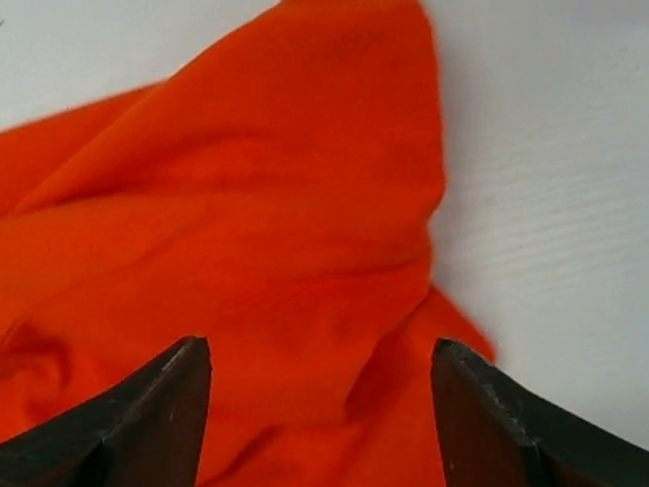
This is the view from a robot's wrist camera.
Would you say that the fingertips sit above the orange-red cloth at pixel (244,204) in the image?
Nope.
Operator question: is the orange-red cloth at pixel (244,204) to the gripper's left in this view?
Yep.
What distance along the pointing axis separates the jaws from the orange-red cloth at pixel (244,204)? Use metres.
I'd say 0.086m.
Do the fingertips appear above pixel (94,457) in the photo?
Yep.
